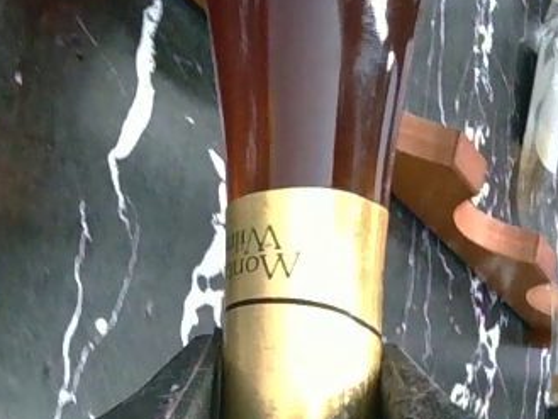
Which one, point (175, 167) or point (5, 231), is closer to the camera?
point (5, 231)

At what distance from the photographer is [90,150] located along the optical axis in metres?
0.189

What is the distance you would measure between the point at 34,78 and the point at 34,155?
0.018 metres

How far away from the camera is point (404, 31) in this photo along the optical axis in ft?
0.469

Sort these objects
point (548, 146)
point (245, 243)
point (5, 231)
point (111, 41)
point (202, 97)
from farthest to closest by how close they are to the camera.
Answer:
point (548, 146)
point (202, 97)
point (111, 41)
point (5, 231)
point (245, 243)

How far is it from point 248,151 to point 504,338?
0.317 m

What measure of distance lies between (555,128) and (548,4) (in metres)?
0.097

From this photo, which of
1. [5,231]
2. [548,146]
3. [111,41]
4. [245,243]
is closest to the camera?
[245,243]

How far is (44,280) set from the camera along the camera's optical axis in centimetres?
17.7

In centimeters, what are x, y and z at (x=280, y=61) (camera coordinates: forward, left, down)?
(13.3, 0.0, -2.6)

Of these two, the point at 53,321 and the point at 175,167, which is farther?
the point at 175,167

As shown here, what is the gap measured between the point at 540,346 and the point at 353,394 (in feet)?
1.170

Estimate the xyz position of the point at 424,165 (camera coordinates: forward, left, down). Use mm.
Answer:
(264, -53, -15)

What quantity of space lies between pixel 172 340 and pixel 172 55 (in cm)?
8.1

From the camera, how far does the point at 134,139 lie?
0.200m

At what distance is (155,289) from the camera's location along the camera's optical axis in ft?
0.669

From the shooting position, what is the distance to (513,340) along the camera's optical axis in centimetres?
41.8

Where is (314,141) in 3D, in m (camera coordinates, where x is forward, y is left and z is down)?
(0.130, -0.006, -0.012)

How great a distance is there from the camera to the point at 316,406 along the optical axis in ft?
0.385

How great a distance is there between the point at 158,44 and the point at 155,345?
83 mm

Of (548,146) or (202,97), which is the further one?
(548,146)

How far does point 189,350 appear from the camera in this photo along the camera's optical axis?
0.430ft

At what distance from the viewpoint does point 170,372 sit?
0.119 m
